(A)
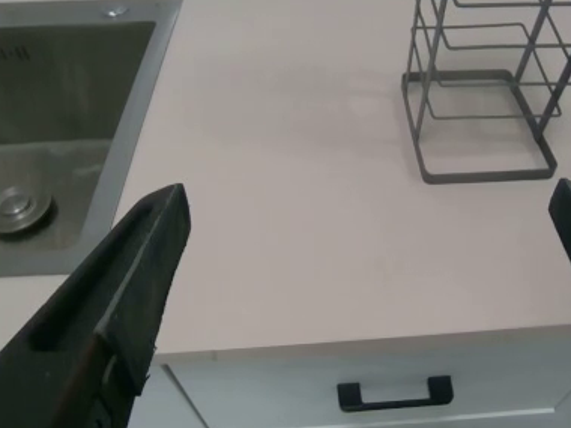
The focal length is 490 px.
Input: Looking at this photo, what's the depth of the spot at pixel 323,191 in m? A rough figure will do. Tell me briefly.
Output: Roughly 0.42 m.
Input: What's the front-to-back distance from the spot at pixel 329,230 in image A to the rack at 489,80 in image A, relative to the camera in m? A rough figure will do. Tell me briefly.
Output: Looks like 0.12 m.
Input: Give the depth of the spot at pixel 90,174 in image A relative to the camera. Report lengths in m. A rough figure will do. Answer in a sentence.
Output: That's 0.72 m.
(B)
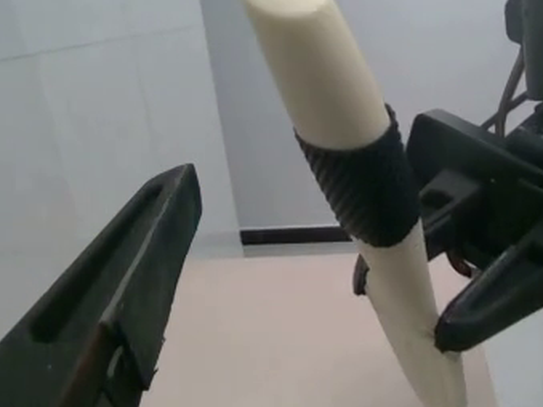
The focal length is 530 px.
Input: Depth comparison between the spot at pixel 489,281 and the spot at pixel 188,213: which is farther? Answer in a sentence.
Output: I'd go with the spot at pixel 489,281.
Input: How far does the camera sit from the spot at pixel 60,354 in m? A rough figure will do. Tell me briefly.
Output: Somewhere near 0.08 m.
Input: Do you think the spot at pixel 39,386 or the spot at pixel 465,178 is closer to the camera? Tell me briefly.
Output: The spot at pixel 39,386.
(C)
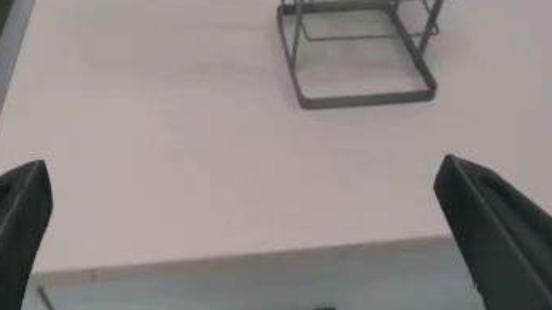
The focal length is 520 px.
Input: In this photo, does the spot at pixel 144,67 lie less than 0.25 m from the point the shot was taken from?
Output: no
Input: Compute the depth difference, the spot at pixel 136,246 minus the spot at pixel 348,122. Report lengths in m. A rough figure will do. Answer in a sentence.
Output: That's about -0.11 m.
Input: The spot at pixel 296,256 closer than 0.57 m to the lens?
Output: yes
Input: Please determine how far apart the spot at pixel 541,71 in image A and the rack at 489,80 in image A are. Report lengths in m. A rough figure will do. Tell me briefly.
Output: Roughly 0.07 m.
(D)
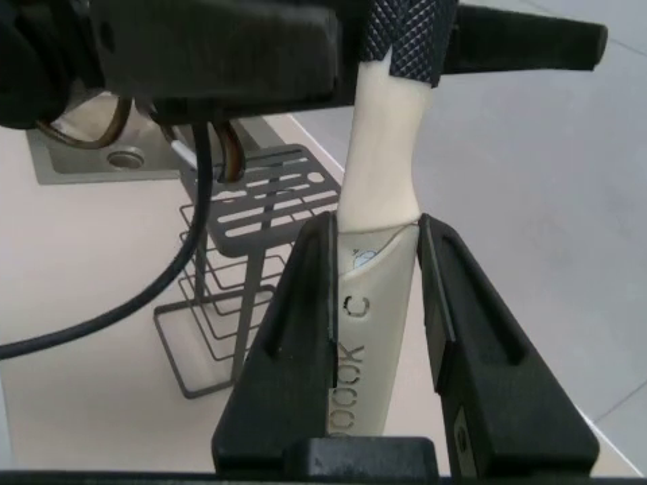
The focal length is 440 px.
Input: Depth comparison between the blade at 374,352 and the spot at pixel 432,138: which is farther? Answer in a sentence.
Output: The spot at pixel 432,138 lies farther out.
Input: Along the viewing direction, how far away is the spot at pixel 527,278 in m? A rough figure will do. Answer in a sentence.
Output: The camera is 0.61 m from the spot at pixel 527,278.
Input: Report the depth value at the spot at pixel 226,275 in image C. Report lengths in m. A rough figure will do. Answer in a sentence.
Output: It's roughly 0.38 m from the lens.
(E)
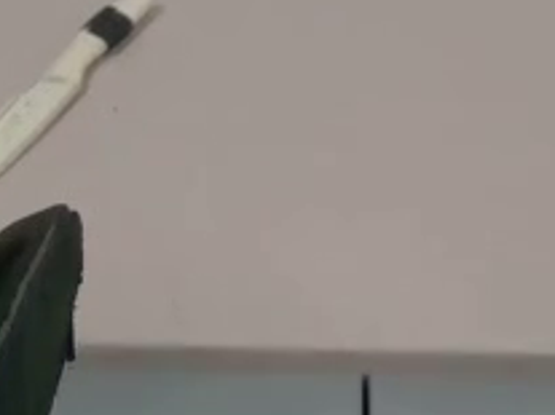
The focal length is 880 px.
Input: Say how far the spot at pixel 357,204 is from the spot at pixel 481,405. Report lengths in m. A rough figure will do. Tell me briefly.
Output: 0.11 m
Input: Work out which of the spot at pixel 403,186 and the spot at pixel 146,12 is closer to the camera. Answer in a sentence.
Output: The spot at pixel 403,186 is nearer the lens.
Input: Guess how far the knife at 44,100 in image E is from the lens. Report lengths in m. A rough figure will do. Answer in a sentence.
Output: Its depth is about 0.50 m.
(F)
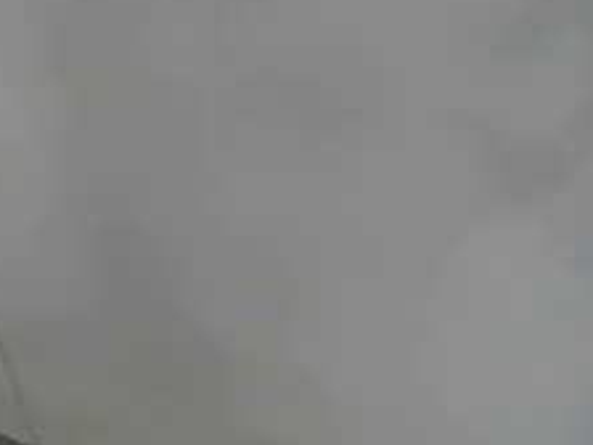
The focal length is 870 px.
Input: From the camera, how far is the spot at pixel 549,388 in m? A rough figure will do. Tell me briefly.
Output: Close to 0.44 m.
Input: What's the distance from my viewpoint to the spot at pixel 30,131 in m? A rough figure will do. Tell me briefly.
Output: Close to 0.44 m.
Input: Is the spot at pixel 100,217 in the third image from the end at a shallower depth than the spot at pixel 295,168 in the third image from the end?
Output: no
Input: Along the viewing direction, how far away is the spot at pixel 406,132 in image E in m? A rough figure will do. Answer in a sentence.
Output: The depth is 0.47 m.
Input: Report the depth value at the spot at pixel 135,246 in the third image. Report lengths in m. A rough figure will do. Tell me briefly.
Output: 0.35 m, roughly.
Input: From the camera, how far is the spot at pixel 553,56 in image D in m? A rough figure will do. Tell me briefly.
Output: Roughly 0.13 m.
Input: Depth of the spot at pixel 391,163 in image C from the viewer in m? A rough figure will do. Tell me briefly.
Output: About 0.42 m.
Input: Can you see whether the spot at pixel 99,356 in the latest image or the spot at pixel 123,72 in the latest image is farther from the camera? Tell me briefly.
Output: Farther: the spot at pixel 99,356 in the latest image
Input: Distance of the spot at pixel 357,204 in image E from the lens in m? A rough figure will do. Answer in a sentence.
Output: It's roughly 0.43 m from the lens.
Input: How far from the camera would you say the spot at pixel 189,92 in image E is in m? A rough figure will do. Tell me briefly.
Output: Looks like 0.51 m.
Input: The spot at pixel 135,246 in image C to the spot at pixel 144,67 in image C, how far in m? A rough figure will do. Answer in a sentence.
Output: My estimate is 0.21 m.
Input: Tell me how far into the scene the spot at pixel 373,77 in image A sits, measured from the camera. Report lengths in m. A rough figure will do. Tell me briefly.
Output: Depth: 0.53 m.
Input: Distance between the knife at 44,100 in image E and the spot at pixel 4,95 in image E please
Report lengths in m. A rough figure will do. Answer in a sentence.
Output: It's about 0.03 m.
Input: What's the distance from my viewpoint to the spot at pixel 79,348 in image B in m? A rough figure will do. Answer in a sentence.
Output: I'd say 0.08 m.
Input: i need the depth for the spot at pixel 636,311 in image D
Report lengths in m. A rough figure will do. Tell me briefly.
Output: Roughly 0.50 m from the viewpoint.
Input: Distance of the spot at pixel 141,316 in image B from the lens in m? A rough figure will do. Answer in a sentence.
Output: I'd estimate 0.10 m.
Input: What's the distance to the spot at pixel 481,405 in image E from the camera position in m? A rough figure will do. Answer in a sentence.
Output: It's about 0.41 m away.
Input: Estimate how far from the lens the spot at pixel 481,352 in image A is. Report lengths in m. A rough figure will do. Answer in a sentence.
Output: It's roughly 0.38 m from the lens.
